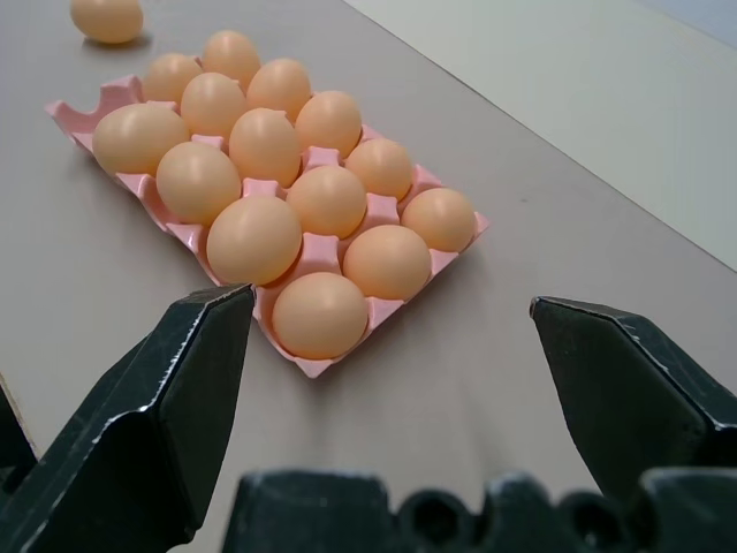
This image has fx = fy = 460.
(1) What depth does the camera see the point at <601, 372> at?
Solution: about 7.6 cm
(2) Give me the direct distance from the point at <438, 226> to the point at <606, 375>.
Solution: about 16.6 cm
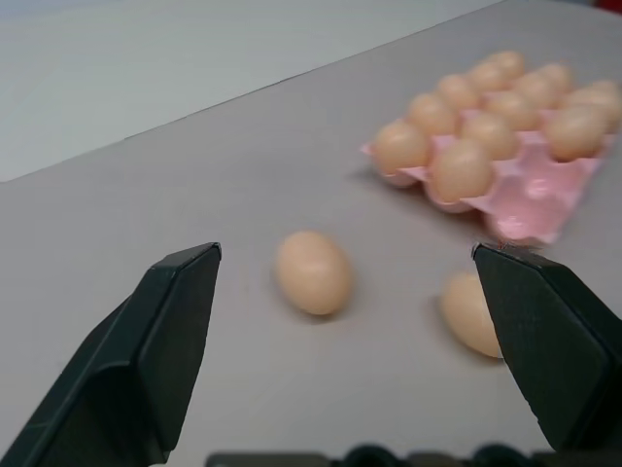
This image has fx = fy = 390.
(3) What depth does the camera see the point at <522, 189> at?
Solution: about 24.8 cm
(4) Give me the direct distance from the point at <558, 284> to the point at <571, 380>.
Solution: about 1.7 cm
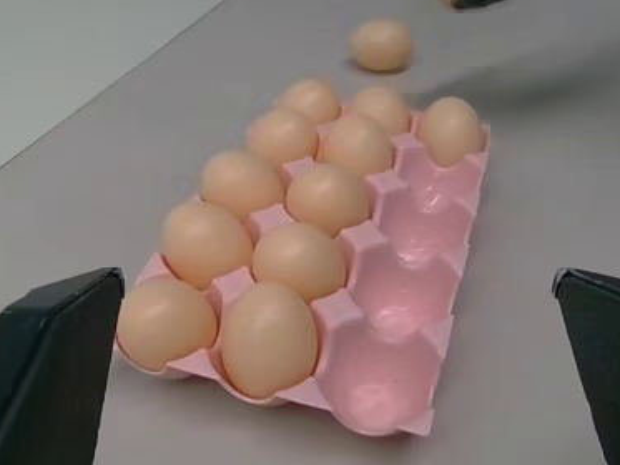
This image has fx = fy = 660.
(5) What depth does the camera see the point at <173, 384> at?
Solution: about 27.3 cm
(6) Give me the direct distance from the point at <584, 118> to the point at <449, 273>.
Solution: about 21.8 cm
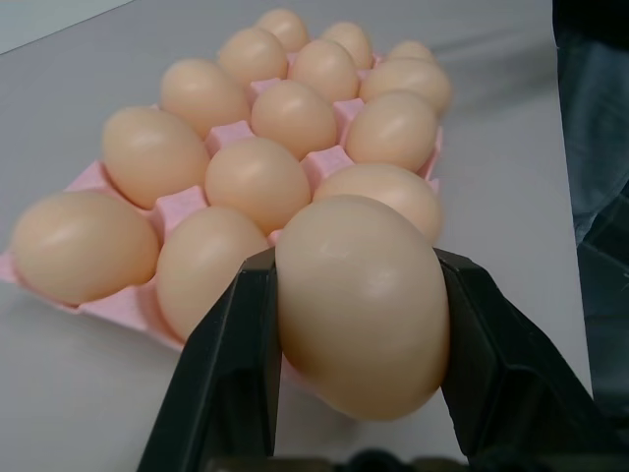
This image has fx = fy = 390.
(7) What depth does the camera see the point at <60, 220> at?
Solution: about 11.4 cm
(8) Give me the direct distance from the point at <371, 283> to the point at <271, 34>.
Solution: about 19.2 cm
